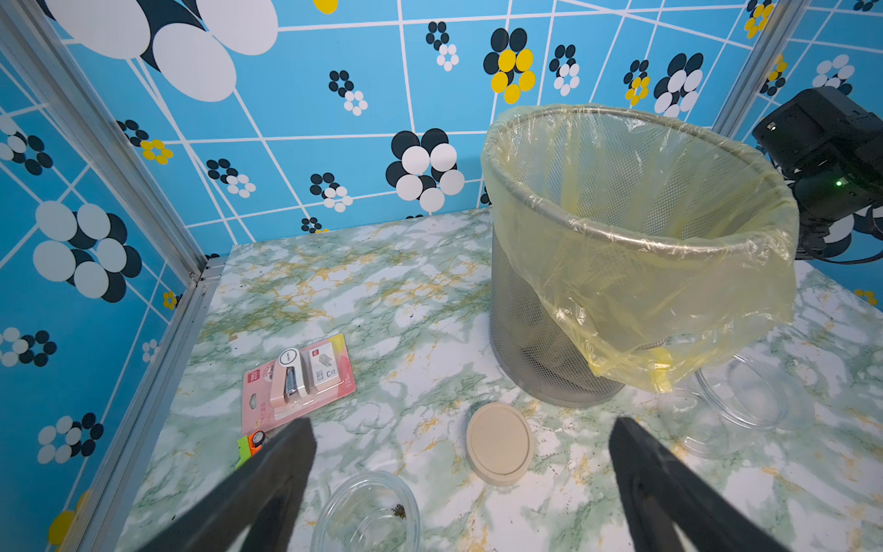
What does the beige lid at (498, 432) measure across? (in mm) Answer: Maybe 79 mm.
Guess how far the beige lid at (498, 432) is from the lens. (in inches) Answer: The beige lid at (498, 432) sits about 14.7 in away.
